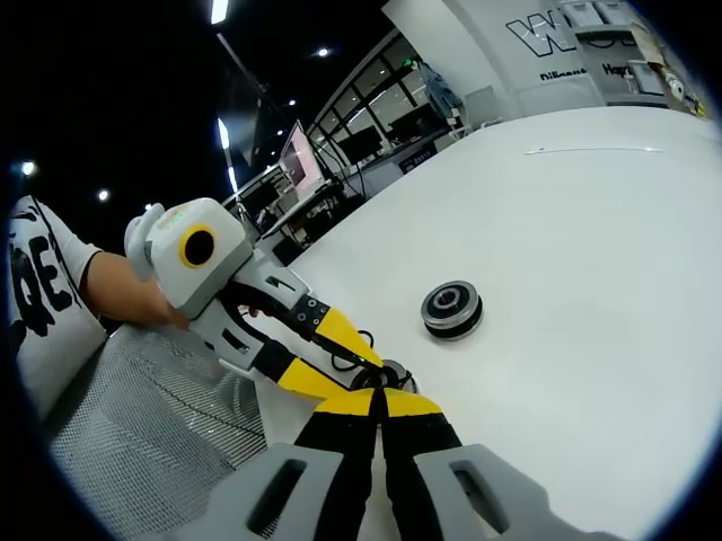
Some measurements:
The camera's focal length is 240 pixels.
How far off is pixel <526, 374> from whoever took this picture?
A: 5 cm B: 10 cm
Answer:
B
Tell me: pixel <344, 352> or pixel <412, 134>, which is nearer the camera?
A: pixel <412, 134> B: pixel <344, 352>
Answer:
B
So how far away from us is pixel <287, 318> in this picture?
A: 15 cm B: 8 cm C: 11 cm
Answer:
A
